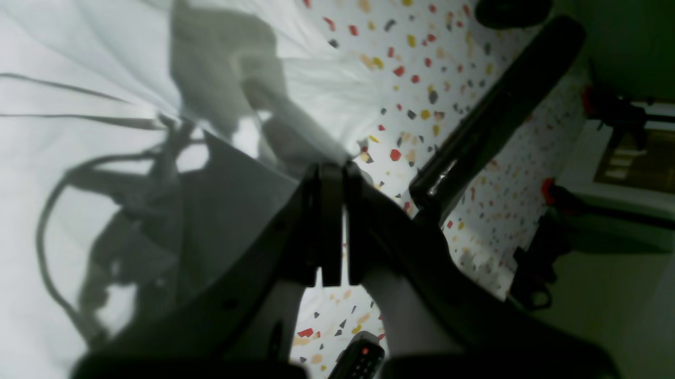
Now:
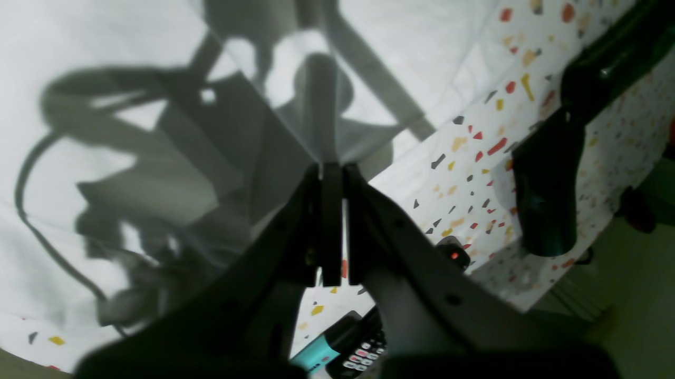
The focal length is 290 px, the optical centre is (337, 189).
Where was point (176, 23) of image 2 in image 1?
[83, 241]
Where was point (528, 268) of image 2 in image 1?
hidden
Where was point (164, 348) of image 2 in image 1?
on the gripper
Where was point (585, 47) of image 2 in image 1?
[419, 170]
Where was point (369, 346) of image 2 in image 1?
out of view
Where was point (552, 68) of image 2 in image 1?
[398, 189]
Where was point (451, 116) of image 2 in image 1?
hidden
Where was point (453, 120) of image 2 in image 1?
hidden
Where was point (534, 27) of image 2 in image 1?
[370, 170]
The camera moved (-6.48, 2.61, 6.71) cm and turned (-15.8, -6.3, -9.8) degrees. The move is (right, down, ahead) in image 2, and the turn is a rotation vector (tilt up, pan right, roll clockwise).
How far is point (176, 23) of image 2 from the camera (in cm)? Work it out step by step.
Same point in image 1: (83, 241)
Lens distortion: small
Without the rotation = (83, 241) rotated by (15.8, 6.3, 9.8) degrees = (135, 122)
Shift in y = 122 - 23 = 99 px
Pixels from centre = 122 - 189 = -67 px
Depth = (focal length × move down - pixels from centre × move ahead) / shift = (290 × 2.61 - (-67) × 6.71) / 99 = (756.9 - (-449.57)) / 99 = 1206.47 / 99 = 12.2 cm
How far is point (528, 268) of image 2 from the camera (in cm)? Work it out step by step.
Same point in image 1: hidden, so can't triangulate
Depth by eye ≈ 38.4 cm
